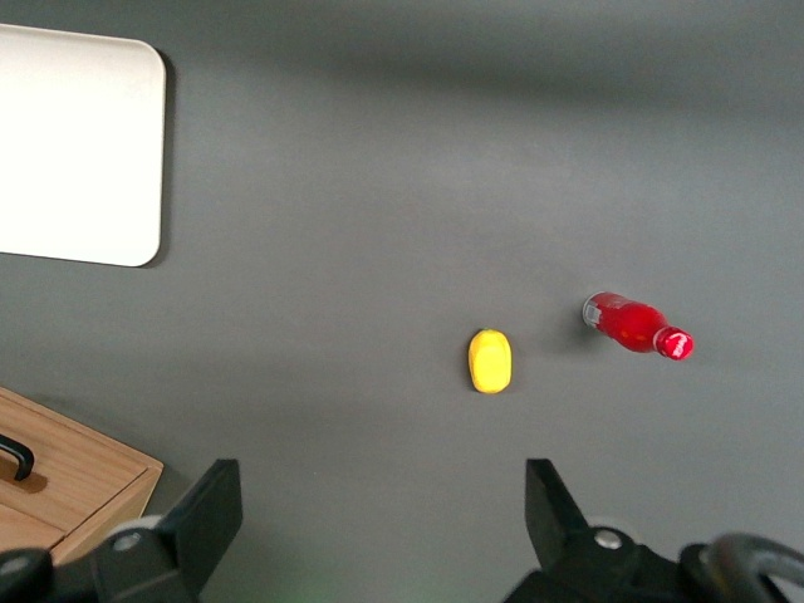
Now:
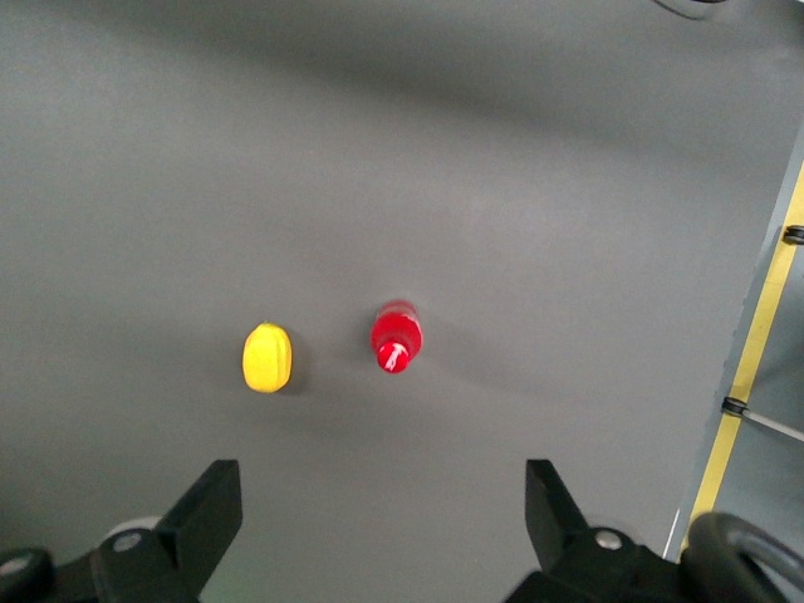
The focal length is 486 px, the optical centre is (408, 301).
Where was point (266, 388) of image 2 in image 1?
[495, 390]
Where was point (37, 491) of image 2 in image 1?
[285, 510]
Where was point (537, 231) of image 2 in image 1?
[727, 211]
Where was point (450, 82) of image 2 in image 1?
[635, 82]
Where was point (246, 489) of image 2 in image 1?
[476, 485]
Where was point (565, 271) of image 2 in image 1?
[757, 244]
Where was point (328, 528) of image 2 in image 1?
hidden
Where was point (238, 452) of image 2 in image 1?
[465, 452]
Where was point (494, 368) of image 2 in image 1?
[697, 343]
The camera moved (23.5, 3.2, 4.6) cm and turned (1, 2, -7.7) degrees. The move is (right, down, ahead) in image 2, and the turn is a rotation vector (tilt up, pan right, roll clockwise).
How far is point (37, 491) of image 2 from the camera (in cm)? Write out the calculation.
Same point in image 1: (285, 510)
Lens distortion: small
With the camera's turn undone = (285, 510) rotated by (-1, -2, 7.7) degrees = (238, 502)
Shift in x = 238 − 37 = 201 px
Pixels from centre = 238 − 408 = -170 px
Depth = (focal length × move right − pixels from centre × move ahead) ÷ shift = (486 × 23.5 − (-170) × 4.6) ÷ 201 = (11421 − (-782)) ÷ 201 = 12203 ÷ 201 = 60.7 cm
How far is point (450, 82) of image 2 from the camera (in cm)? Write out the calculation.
Same point in image 1: (635, 82)
Lens distortion: small
With the camera's turn undone = (635, 82) rotated by (-1, -2, 7.7) degrees = (639, 126)
Shift in x = 639 − 450 = 189 px
Pixels from centre = 639 − 408 = 231 px
Depth = (focal length × move right − pixels from centre × move ahead) ÷ shift = (486 × 23.5 − 231 × 4.6) ÷ 189 = (11421 − 1062.6) ÷ 189 = 10358.4 ÷ 189 = 54.8 cm
